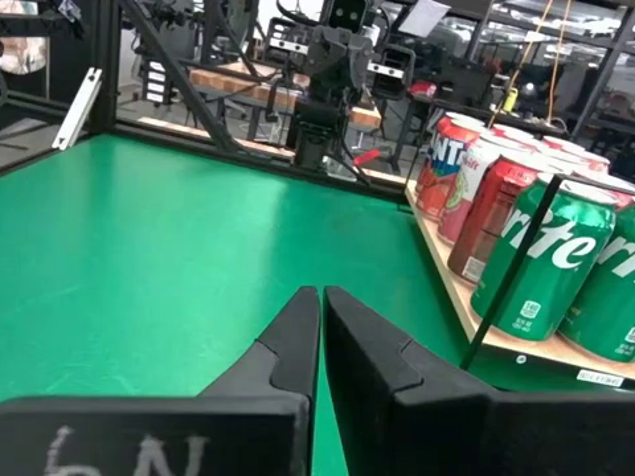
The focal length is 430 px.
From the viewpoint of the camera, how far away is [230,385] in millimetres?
61

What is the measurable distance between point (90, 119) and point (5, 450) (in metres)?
0.787

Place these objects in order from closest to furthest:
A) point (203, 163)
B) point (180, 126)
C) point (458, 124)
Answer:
point (458, 124), point (203, 163), point (180, 126)

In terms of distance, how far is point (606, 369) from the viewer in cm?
35.4

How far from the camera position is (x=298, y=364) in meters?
0.067

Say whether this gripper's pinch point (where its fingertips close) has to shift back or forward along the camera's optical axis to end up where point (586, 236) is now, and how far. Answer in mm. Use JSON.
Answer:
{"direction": "forward", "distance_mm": 212}

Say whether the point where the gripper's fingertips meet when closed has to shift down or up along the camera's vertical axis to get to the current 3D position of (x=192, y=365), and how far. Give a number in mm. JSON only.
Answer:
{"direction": "down", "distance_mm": 73}

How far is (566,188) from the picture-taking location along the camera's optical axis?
322mm

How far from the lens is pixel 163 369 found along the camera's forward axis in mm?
293

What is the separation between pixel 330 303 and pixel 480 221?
0.332 metres

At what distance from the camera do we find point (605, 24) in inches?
107.19

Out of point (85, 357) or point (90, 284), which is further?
point (90, 284)

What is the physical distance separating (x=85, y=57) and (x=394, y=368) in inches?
32.14

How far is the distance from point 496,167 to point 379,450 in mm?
372

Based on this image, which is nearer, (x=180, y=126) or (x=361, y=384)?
(x=361, y=384)

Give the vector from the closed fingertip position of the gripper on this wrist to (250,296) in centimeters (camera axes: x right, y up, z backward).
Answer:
(-6.5, -3.6, -28.4)

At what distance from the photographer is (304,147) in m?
0.721

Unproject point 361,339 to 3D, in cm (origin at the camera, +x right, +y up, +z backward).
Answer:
(0.8, -1.8, -7.8)

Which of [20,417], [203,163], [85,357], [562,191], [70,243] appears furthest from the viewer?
[203,163]

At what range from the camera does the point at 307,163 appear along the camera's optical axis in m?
0.732

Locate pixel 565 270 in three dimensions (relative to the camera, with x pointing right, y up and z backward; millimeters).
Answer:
(183, -24, -331)

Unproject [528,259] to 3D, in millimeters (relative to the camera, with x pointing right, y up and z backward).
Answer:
(157, -16, -332)

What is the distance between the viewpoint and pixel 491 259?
13.97 inches

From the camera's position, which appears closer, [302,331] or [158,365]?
[302,331]

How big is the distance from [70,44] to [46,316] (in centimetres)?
60.4

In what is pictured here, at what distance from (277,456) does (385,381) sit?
1.25 inches

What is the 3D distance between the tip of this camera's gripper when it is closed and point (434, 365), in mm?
44
